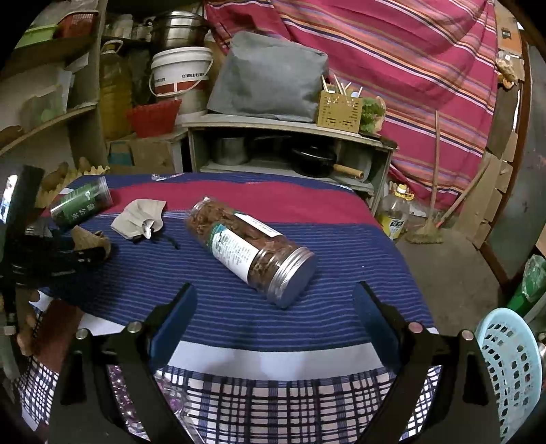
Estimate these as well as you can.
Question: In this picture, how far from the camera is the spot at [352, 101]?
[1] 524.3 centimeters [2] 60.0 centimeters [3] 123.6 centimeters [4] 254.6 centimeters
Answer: 2

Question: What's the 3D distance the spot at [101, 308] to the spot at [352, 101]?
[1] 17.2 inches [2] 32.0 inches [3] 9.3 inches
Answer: 2

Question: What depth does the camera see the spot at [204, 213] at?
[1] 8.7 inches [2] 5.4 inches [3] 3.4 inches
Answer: 1

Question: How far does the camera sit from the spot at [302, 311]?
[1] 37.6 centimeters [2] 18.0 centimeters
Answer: 2

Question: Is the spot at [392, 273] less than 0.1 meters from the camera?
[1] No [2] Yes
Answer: 1

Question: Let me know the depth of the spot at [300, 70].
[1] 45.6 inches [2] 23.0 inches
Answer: 2

